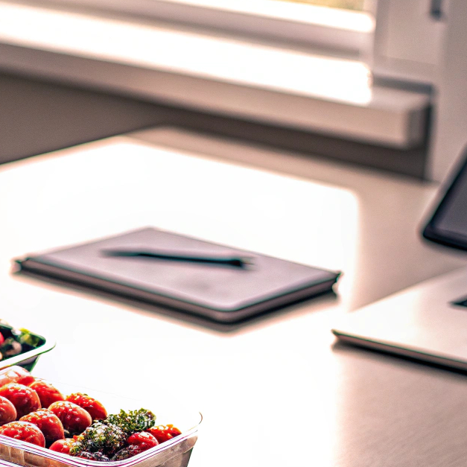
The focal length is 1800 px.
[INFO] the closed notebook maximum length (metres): 0.3
